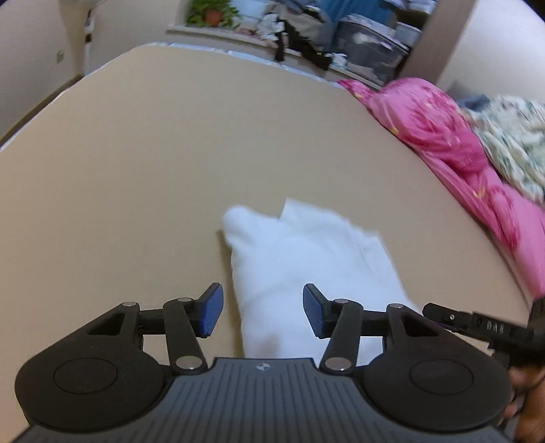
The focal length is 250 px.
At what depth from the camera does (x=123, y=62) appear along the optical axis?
71.1 centimetres

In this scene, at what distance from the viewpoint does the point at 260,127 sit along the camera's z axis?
1.919ft

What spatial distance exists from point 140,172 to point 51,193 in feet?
0.505

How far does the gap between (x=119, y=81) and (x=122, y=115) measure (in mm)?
256

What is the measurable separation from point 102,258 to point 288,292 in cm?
21.9

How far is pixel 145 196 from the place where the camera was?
33.4cm

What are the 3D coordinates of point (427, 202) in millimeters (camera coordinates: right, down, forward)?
(498, -76, 666)

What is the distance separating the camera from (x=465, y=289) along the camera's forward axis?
17.66 inches

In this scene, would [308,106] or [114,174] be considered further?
[308,106]

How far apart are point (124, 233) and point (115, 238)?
1.4 centimetres

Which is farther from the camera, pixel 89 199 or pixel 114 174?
pixel 114 174

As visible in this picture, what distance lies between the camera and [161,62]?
2.528 ft

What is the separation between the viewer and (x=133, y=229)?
0.293 metres

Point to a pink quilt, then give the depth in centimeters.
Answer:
[452, 146], 84.5 centimeters

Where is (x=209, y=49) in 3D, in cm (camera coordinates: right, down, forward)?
(-30.9, -96.2, 110.3)

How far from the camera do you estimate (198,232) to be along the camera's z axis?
0.324m

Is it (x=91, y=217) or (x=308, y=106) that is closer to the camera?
(x=91, y=217)

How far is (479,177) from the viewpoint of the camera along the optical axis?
32.30 inches

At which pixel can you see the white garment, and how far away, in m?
(300, 269), 0.285 m
